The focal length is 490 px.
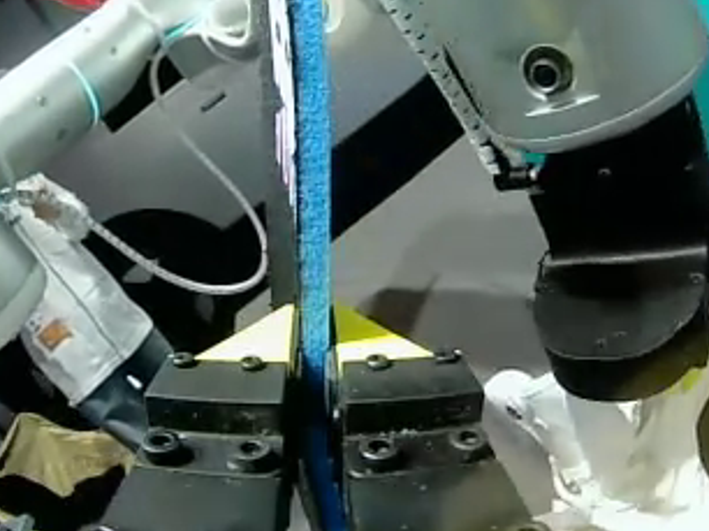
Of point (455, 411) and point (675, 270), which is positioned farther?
point (675, 270)

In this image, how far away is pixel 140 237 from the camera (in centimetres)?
265.4

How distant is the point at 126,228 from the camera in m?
2.659

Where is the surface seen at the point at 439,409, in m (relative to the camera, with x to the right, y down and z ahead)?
(0.015, 0.026, 0.084)

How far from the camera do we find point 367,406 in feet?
0.270

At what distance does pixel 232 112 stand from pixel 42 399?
189.2 cm

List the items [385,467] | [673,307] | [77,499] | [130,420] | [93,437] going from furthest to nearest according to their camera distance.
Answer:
[93,437] → [77,499] → [130,420] → [673,307] → [385,467]

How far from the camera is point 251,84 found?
8.082ft

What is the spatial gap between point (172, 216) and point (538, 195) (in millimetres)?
2828

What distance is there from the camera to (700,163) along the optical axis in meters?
0.143

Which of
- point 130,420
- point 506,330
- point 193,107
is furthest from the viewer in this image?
point 193,107

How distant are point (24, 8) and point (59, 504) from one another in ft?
19.482

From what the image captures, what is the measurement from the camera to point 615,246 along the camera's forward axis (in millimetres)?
169

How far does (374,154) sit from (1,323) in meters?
2.491

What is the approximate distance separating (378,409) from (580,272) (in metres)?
0.126

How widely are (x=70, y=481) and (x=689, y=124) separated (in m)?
2.278

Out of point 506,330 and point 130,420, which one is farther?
point 130,420

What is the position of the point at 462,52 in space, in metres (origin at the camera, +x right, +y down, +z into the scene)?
(0.035, -0.065, 0.140)

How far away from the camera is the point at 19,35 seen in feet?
15.303

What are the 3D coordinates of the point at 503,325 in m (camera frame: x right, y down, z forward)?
(0.180, 0.080, 0.581)

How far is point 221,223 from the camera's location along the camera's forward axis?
2784 mm

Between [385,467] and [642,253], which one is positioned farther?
[642,253]

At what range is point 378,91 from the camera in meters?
2.568
